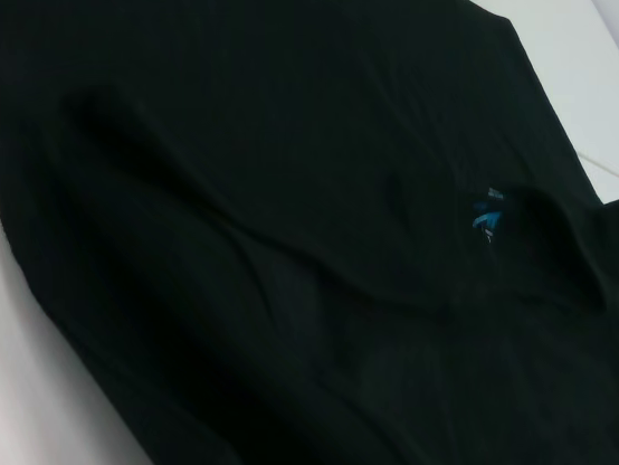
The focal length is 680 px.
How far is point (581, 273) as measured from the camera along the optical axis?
44.1cm

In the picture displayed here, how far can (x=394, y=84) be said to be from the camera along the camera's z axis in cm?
40.7

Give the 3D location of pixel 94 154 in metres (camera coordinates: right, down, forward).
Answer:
(-0.072, -0.026, 0.227)

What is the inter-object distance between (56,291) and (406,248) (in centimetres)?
17.8

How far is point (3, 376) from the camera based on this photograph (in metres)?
0.17

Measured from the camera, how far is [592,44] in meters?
0.83

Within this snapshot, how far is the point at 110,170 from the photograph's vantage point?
22.7 centimetres

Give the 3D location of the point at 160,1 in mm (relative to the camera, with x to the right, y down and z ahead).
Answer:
(-64, -99, 295)

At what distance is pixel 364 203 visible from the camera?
0.33 metres

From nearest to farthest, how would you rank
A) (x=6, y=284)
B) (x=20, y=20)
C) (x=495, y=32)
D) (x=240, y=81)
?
(x=6, y=284)
(x=20, y=20)
(x=240, y=81)
(x=495, y=32)

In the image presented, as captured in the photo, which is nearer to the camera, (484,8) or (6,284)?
(6,284)

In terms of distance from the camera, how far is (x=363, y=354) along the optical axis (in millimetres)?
271

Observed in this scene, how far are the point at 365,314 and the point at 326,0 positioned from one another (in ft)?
0.68

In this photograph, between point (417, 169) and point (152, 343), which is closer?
point (152, 343)

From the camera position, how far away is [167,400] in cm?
20.1

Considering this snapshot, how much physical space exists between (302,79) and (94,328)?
0.622ft

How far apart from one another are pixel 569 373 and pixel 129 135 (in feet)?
0.89
